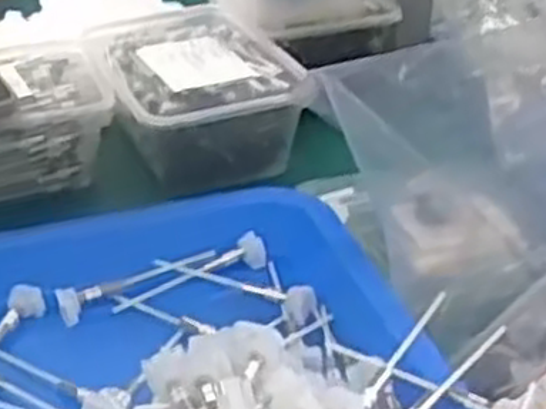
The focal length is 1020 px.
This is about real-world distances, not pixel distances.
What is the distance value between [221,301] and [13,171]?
184 millimetres

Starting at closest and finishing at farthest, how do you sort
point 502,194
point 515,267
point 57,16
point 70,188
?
point 515,267, point 502,194, point 70,188, point 57,16

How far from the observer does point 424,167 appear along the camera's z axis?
1.999 ft

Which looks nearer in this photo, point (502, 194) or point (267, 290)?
point (267, 290)

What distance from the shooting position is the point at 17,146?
0.619 m

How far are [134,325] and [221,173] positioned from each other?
16.7 centimetres

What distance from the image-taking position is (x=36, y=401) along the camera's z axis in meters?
0.462

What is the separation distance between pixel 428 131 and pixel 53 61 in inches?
9.92

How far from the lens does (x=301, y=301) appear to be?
508 millimetres

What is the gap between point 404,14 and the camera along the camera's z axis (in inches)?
29.55

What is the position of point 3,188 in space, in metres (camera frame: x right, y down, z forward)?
(-0.169, -0.010, 0.631)

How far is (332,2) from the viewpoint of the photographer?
2.400ft

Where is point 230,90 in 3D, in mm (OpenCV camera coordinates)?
(-26, -70, 624)

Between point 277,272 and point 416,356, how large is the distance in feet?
0.388

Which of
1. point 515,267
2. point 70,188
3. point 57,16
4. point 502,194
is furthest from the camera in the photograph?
point 57,16

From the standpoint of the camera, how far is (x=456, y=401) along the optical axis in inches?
16.37

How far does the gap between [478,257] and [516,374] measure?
3.35 inches

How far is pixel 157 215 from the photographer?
21.85 inches

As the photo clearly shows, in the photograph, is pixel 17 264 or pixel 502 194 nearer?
pixel 17 264

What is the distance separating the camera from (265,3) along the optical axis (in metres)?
0.715

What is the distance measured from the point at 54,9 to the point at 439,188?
0.348m

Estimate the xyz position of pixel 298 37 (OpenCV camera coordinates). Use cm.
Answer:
(1.9, -12.2, 74.7)

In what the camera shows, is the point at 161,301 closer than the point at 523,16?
Yes
